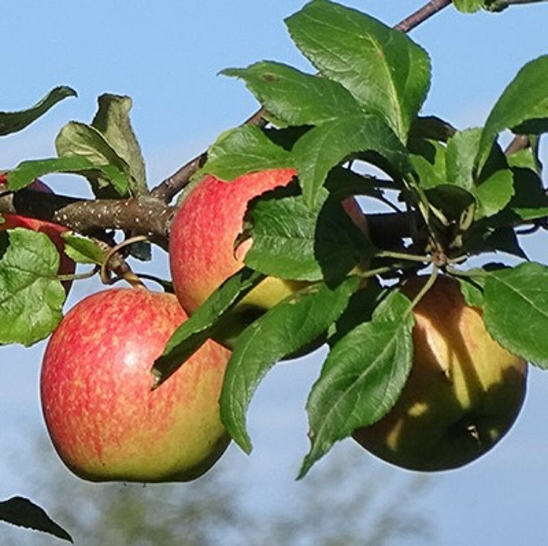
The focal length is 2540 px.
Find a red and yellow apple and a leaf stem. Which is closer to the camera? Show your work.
Red and yellow apple: at (218, 238), depth: about 104.2 cm
Leaf stem: at (403, 256), depth: about 93.9 cm
Depths: 93.9 < 104.2
Closer to the camera: leaf stem
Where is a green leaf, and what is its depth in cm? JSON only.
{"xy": [360, 376], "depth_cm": 90.7}
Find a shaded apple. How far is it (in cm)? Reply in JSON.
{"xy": [448, 388], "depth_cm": 101.4}
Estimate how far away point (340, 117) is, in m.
0.900
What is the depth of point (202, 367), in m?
1.140
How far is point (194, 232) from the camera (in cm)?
105.2
